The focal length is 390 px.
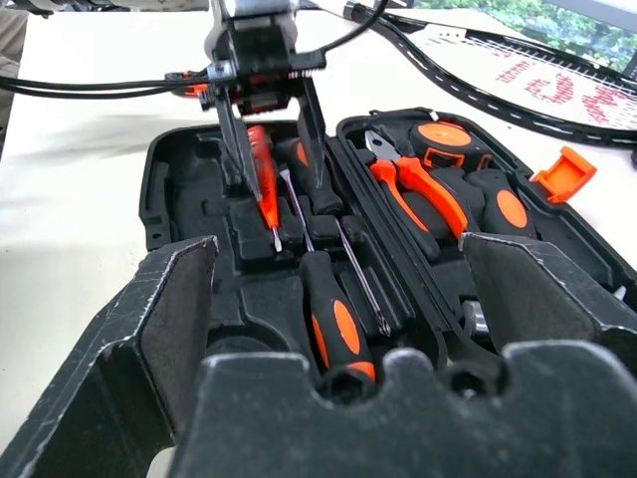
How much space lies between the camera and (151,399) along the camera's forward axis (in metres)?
0.061

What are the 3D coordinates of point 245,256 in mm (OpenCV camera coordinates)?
(-39, 11, 231)

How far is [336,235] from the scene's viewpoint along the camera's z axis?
0.249 m

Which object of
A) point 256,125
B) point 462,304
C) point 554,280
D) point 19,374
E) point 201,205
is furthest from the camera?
point 256,125

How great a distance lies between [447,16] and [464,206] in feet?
2.108

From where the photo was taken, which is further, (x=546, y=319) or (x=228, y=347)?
(x=228, y=347)

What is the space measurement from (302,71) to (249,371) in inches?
9.34

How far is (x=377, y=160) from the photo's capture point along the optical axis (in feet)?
1.010

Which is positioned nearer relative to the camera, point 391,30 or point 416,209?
point 416,209

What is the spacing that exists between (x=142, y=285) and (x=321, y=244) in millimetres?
183

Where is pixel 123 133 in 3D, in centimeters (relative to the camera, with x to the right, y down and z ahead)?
(-16.7, -9.1, 34.5)

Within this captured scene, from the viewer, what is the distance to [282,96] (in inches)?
10.76

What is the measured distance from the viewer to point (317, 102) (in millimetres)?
277

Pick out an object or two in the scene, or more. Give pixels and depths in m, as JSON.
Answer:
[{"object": "bare thin metal shaft", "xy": [361, 279], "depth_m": 0.232}, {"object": "orange-and-black-handled screwdriver", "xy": [336, 335], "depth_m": 0.198}]

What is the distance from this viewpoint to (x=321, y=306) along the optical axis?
0.210 m

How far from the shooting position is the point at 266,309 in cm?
20.7

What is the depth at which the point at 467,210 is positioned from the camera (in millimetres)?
275

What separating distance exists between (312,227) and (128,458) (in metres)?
0.198
